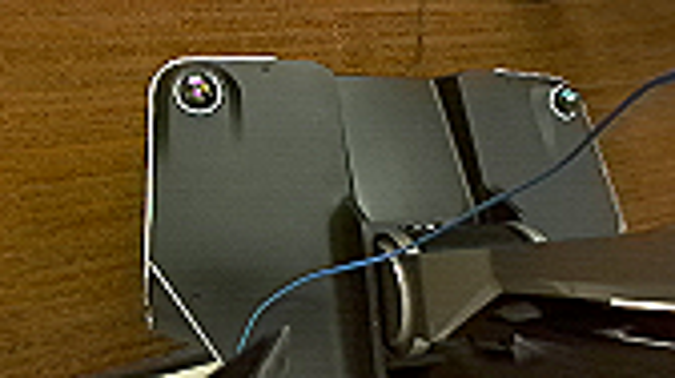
**Depth of the surface at x=516, y=26 from the viewer? Tell me briefly.**
0.904 m.

**Would you say the surface at x=190, y=239 or the surface at x=419, y=86 is farther from the camera? Answer in a sentence.**
The surface at x=419, y=86 lies farther out.

**For the surface at x=311, y=22 and the surface at x=166, y=323, whose distance to the camera is larger? Tell me briefly.**
The surface at x=311, y=22.

**What is the depth separation between the surface at x=355, y=275 and the surface at x=528, y=106, the farther of the two? Tell me briefly.**
0.172 m farther.

**Can you estimate how far the surface at x=355, y=275 is from the surface at x=311, y=22? Tell me briefly.**
Approximately 0.602 m.

